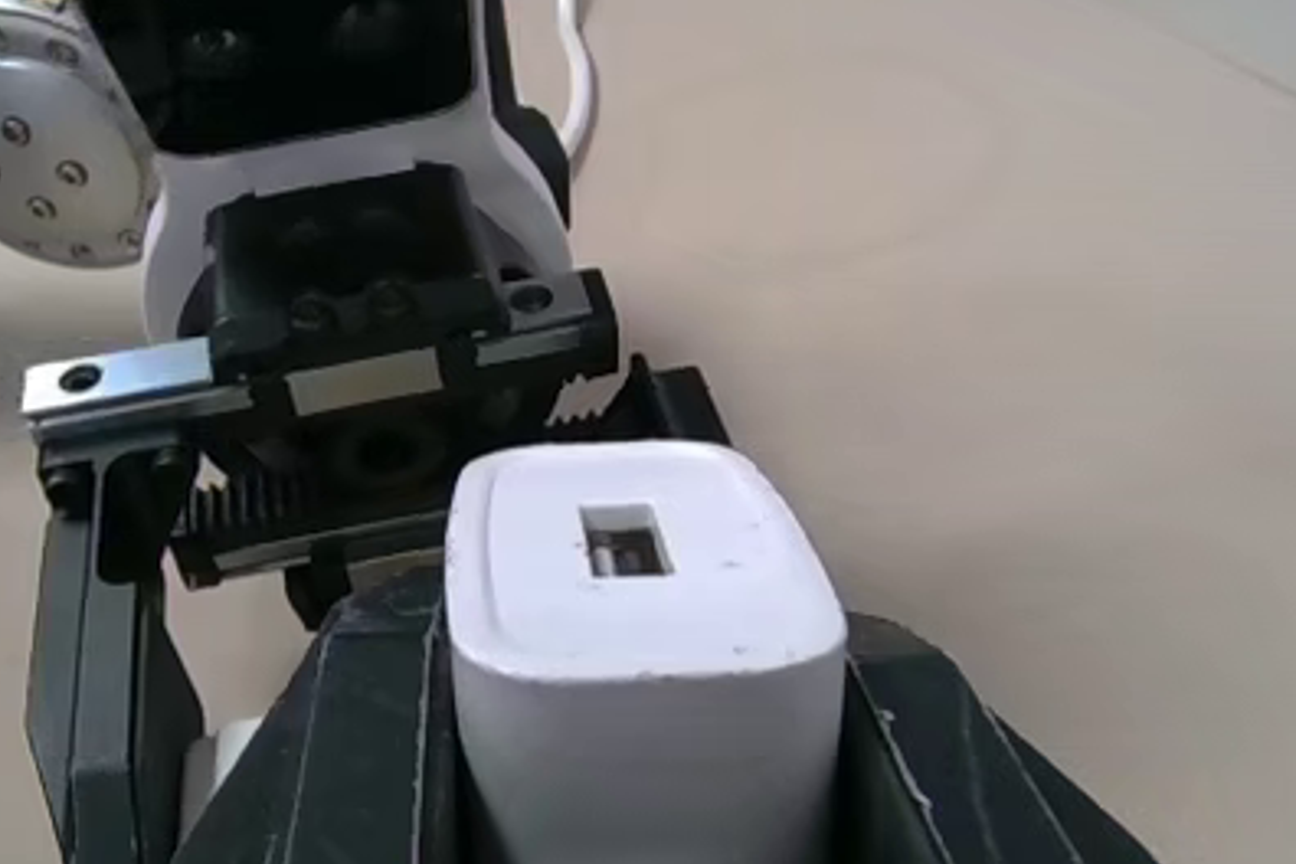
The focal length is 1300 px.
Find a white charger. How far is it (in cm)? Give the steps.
Location: (643, 610)
Edges: (476, 841), (823, 841)
Size in the image = 823 - 476 = 347 px
Physical size ~ 1.9 cm
Depth = focal length * physical size / size in the image = 1300 * 1.9 / 347 = 7.1 cm
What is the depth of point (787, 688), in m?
0.067
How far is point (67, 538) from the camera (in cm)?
14.7
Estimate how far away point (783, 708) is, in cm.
6.7
